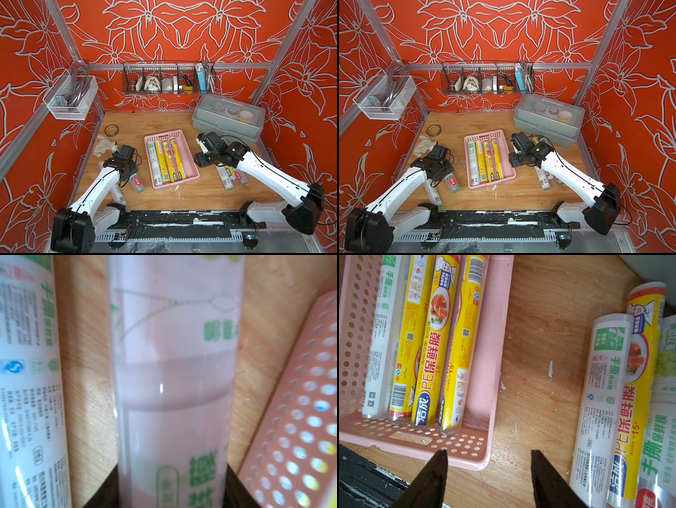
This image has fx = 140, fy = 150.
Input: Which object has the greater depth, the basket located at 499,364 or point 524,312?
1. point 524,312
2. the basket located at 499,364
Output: 1
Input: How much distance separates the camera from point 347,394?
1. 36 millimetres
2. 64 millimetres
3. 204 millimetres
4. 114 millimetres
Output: 3
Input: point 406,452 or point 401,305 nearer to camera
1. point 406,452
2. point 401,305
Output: 1
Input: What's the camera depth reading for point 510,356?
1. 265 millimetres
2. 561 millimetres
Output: 1
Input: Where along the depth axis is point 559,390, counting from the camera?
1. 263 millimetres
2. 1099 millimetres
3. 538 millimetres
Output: 1
